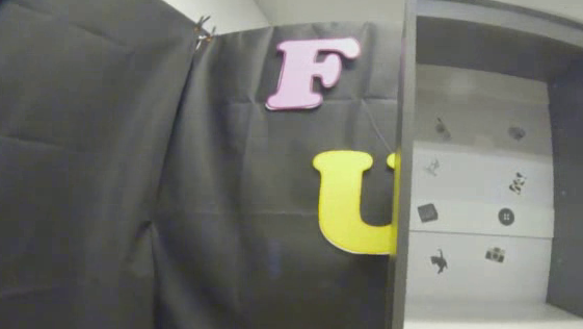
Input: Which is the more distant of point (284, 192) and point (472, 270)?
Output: From the camera's viewpoint, the farther of point (284, 192) and point (472, 270) is point (284, 192).
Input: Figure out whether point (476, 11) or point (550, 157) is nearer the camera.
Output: Comparing how far point (550, 157) and point (476, 11) are from the camera, the nearer is point (476, 11).
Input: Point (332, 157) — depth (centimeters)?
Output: The range from the camera to point (332, 157) is 93.6 cm.
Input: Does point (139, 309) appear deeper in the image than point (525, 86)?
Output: yes
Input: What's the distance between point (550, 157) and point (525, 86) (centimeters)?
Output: A straight line from point (550, 157) to point (525, 86) would be 22.2 cm long.
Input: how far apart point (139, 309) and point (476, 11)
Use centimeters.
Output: Going straight from point (139, 309) to point (476, 11) covers 114.7 cm.
